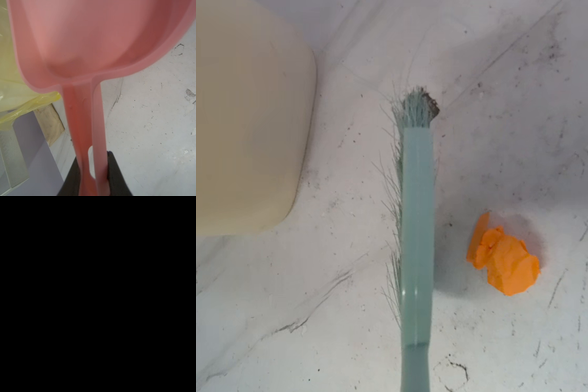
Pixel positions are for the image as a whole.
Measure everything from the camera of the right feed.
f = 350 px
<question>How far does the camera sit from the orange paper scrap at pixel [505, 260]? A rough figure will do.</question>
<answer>about 0.19 metres</answer>
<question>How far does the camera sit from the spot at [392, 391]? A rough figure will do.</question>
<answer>about 0.24 metres</answer>
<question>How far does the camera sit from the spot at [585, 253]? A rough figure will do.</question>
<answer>about 0.18 metres</answer>
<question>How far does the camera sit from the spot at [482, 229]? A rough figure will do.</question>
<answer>about 0.21 metres</answer>
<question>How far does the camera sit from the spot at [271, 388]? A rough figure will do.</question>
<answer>about 0.33 metres</answer>
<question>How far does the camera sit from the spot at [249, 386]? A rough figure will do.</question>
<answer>about 0.36 metres</answer>
